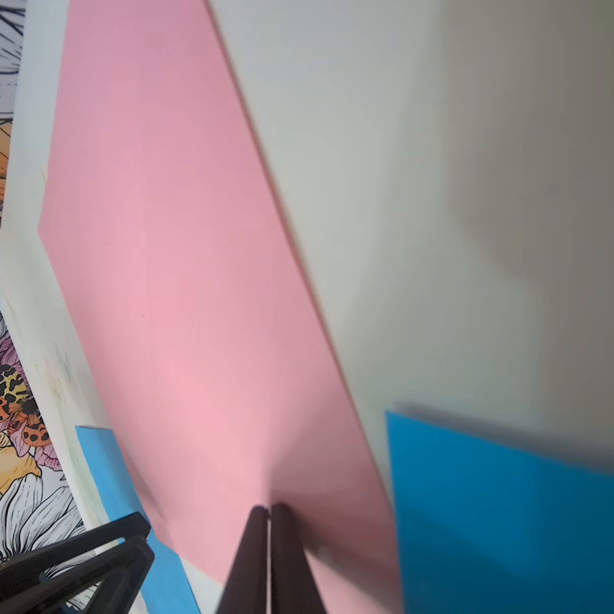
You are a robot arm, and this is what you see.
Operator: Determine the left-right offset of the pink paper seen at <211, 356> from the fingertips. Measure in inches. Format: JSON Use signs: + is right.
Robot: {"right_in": -0.7}
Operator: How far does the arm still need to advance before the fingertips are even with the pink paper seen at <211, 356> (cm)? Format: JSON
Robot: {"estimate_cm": 2.3}
